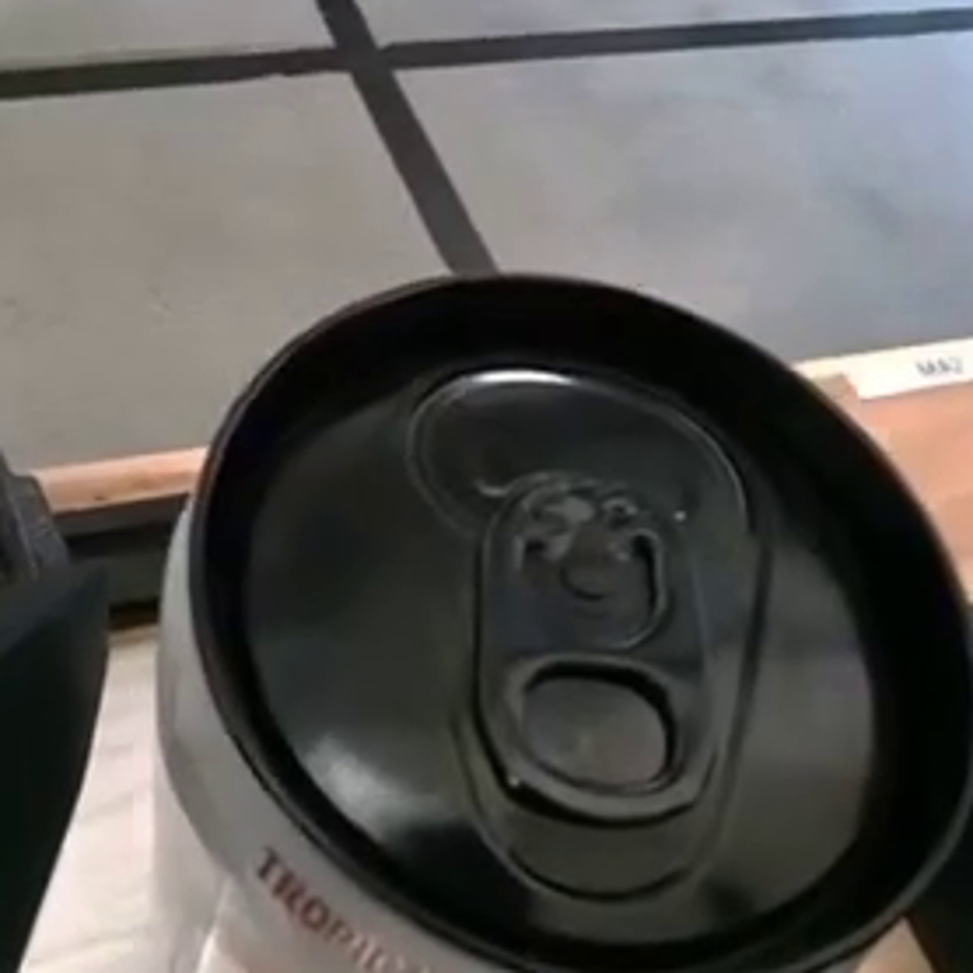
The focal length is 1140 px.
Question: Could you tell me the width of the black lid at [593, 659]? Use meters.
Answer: 0.054 m.

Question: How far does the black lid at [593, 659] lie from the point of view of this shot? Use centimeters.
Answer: 7.5 cm.

